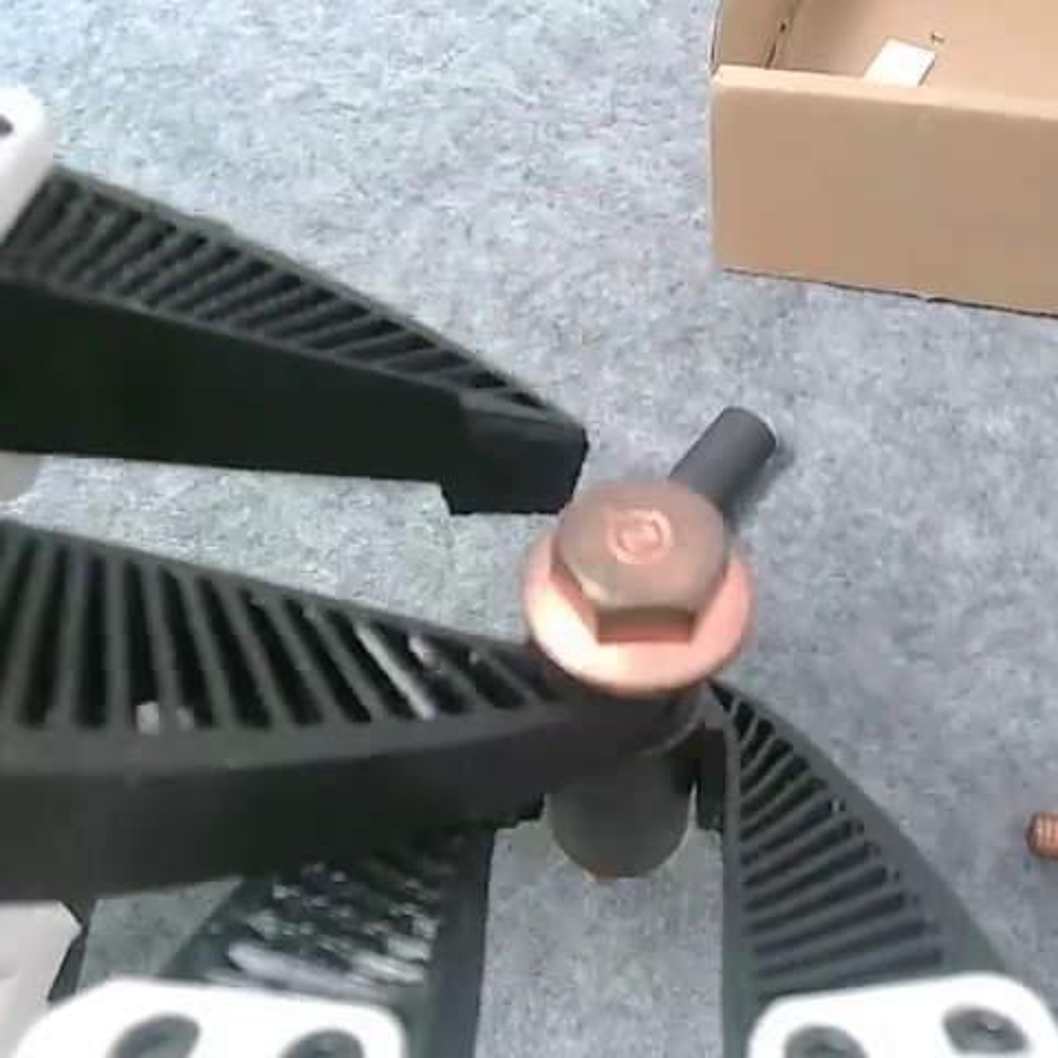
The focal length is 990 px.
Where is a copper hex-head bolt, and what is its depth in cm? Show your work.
Pixel: (635, 594)
Endpoints: (526, 604), (746, 571)
Apparent size = √((746 − 526)² + (604 − 571)²) = 222 px
Physical size ≈ 1.9 cm
Distance = focal length × physical size / apparent size = 990 × 1.9 / 222 = 8.5 cm
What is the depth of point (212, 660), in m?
0.076
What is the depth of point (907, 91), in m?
0.251
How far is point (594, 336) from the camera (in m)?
0.302
